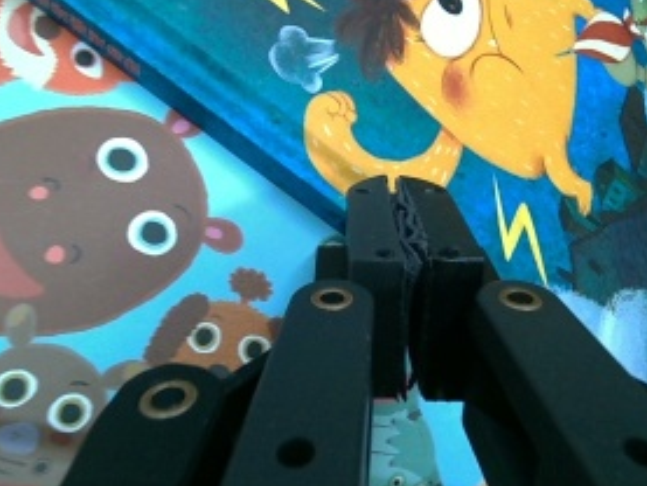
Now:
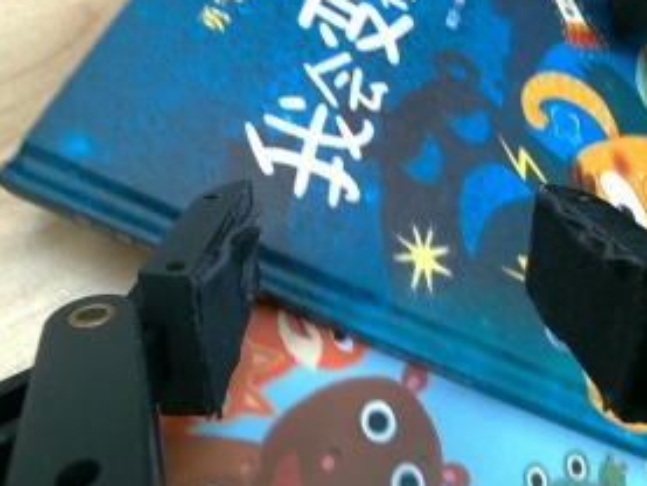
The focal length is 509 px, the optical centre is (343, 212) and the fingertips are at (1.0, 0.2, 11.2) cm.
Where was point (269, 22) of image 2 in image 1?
out of view
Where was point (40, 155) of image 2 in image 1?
out of view
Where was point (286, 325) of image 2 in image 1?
[6, 35]
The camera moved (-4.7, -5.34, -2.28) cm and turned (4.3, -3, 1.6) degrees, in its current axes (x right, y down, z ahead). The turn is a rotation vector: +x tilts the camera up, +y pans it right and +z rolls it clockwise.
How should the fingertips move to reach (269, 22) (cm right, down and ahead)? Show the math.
In image 1: out of view, so can't triangulate
Estimated depth ≈ 15.1 cm
Right of the camera = (x - centre x) * depth / focal length = (269 - 343) * 15.1 / 509 = -2.2 cm
Down from the camera = (y - centre y) * depth / focal length = (22 - 212) * 15.1 / 509 = -5.6 cm
From the fingertips = (right, down, depth) - fingertips = (-2.2, -5.6, 15.1) - (1.0, 0.2, 11.2) = (-3.2, -5.8, 3.9) cm
Would the fingertips close on that exact spot? no
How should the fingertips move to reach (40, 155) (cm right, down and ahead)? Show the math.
In image 1: out of view, so can't triangulate
Estimated depth ≈ 11.4 cm
Right of the camera = (x - centre x) * depth / focal length = (40 - 343) * 11.4 / 509 = -6.8 cm
Down from the camera = (y - centre y) * depth / focal length = (155 - 212) * 11.4 / 509 = -1.3 cm
From the fingertips = (right, down, depth) - fingertips = (-6.8, -1.3, 11.4) - (1.0, 0.2, 11.2) = (-7.8, -1.5, 0.2) cm
Would the fingertips close on that exact spot? no
